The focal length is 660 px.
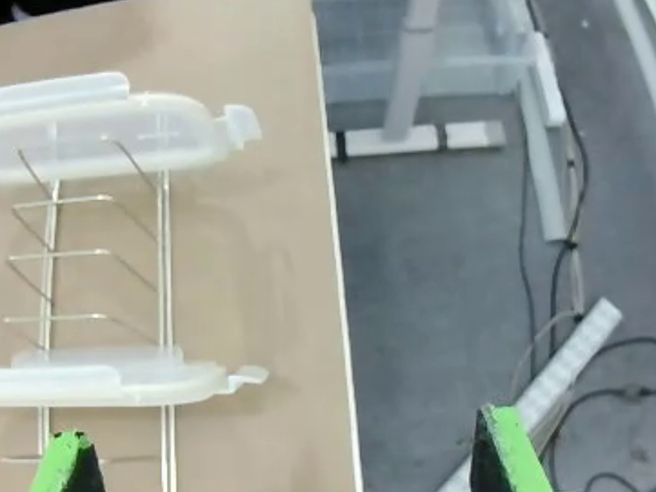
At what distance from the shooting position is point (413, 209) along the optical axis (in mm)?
1455

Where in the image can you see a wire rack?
(95,267)

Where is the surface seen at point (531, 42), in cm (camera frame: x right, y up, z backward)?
(51.2, 51.5, -155.8)

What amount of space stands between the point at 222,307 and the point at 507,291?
1.055 metres

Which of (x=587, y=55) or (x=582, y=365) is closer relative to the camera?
(x=582, y=365)

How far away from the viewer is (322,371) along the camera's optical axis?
43.4 centimetres

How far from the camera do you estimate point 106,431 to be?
42.0 cm

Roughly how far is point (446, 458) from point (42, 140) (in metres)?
1.130

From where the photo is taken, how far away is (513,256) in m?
1.421

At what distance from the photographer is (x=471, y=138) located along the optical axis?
4.887 ft

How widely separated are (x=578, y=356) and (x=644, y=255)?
313 millimetres

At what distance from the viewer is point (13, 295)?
454 millimetres

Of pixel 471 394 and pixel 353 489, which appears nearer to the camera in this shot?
pixel 353 489

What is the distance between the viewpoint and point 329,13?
5.308 ft

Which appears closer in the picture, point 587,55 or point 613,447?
point 613,447

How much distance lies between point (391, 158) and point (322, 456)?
1140mm

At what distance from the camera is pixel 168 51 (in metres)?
0.522

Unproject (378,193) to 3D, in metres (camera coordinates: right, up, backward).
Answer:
(0.113, 0.118, -1.466)
